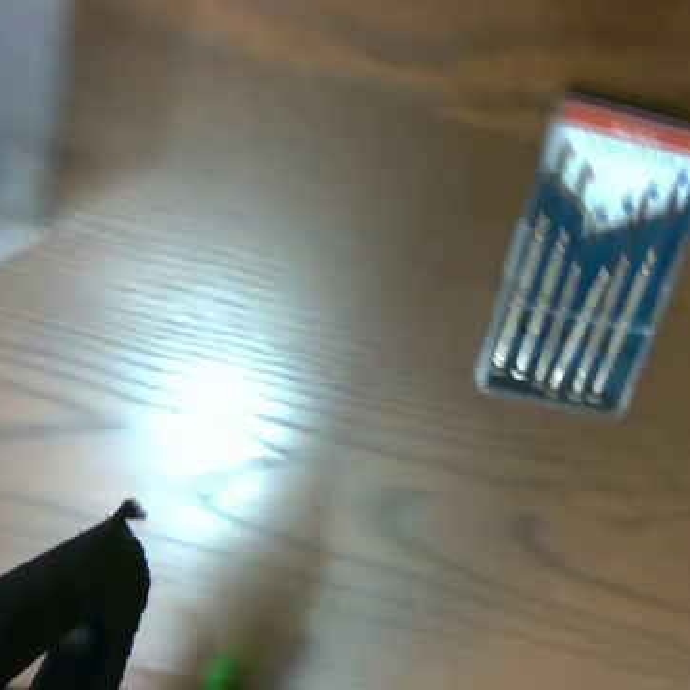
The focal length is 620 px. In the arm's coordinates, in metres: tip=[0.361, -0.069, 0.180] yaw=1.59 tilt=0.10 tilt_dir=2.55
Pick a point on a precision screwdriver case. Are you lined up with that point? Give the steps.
Precision screwdriver case: pixel (610, 219)
Spot straight below the gripper: (415, 270)
Gap right in the image: about 0.084 m
Gap up in the image: about 0.023 m
Image right, in the arm's axes = (cos(yaw), sin(yaw)) = (cos(1.59), sin(1.59)) = (-0.019, 1.000)
Image up, in the arm's axes = (-sin(yaw), cos(yaw)) = (-1.000, -0.019)
Move = gap right * image right + gap up * image up = 0.084 * (-0.019, 1.000) + 0.023 * (-1.000, -0.019) = (-0.025, 0.084) m
New position = tip + move = (0.361, -0.069) + (-0.025, 0.084) = (0.336, 0.015) m
Distance to move = sqrt((-0.025)^2 + 0.084^2) = 0.088 m
Lined up (within 0.02 m)? 0.088 >= 0.02, so no
